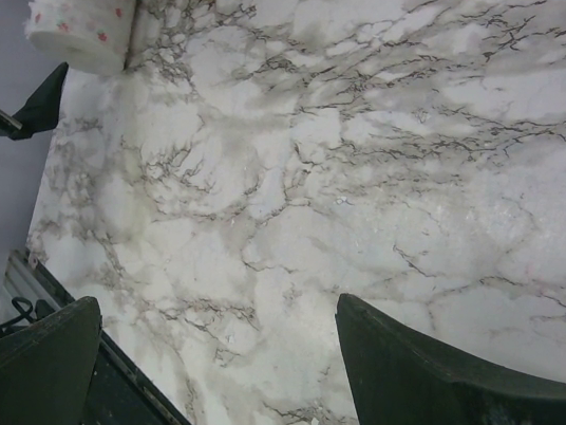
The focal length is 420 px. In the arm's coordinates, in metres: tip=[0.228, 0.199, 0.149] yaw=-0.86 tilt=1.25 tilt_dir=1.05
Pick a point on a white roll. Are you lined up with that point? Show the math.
White roll: at (81, 29)
Where the gripper would land if lowered straight down: (389, 319)
Error right in the picture: about -0.275 m
Error up in the picture: about 0.325 m
Picture right, in the arm's axes = (cos(yaw), sin(yaw)) = (cos(-0.86), sin(-0.86)) = (0.652, -0.758)
Picture up, in the arm's axes = (-sin(yaw), cos(yaw)) = (0.758, 0.652)
Move = error right * picture right + error up * picture up = -0.275 * (0.652, -0.758) + 0.325 * (0.758, 0.652) = (0.067, 0.420) m
Target = tip + move = (0.228, 0.199) + (0.067, 0.420) = (0.295, 0.619) m
Distance to move = sqrt(0.067^2 + 0.420^2) = 0.425 m
Lined up (within 0.02 m)? 0.425 >= 0.02, so no
